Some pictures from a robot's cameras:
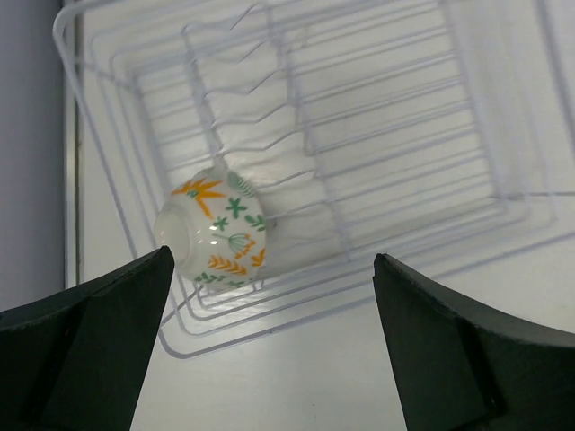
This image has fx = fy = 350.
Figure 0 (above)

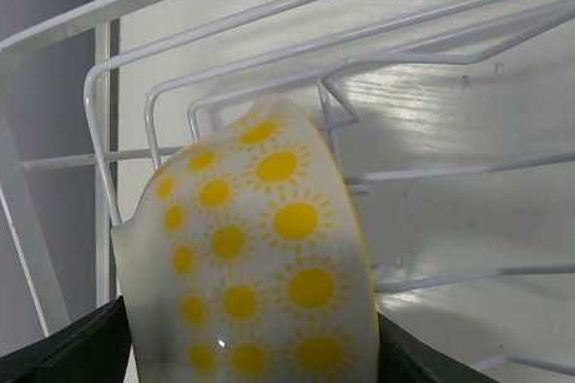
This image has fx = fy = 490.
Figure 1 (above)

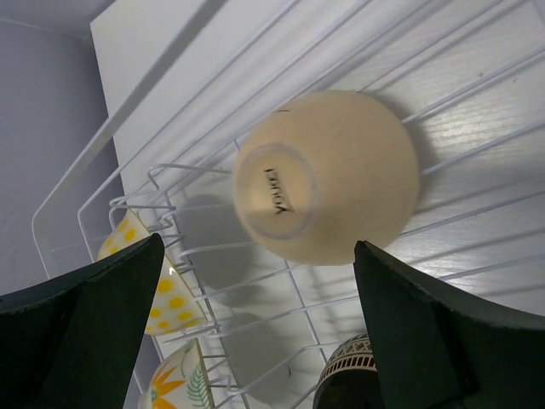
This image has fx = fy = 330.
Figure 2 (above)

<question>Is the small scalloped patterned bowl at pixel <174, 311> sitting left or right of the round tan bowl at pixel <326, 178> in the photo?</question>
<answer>Left.</answer>
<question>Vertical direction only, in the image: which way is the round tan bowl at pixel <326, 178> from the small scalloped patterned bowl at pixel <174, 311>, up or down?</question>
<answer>Up.</answer>
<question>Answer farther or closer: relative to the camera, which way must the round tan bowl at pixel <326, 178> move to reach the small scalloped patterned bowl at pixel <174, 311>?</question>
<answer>Farther.</answer>
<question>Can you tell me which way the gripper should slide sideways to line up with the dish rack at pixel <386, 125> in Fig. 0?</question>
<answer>Right.</answer>
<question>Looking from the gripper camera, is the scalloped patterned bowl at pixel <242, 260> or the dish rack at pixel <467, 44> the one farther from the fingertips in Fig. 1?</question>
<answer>The dish rack.</answer>
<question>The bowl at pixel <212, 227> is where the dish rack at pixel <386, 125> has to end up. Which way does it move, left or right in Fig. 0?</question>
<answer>Left.</answer>
